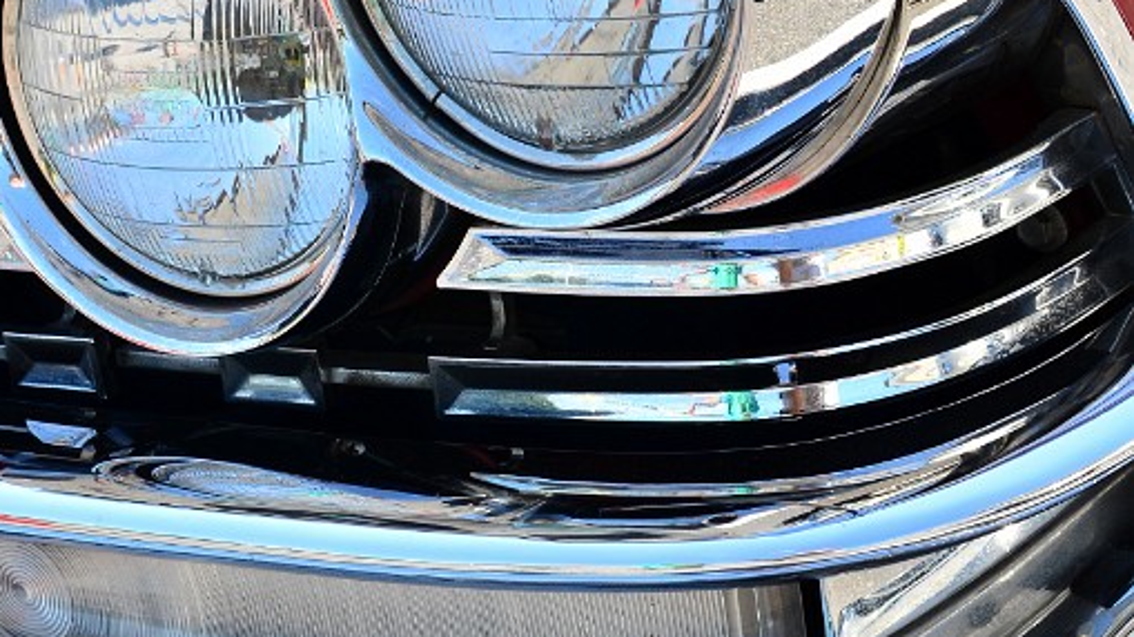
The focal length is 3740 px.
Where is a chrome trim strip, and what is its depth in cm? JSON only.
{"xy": [796, 243], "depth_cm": 113.2}
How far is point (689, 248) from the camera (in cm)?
113.6
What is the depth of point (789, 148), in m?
1.102
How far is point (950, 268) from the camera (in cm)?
117.1
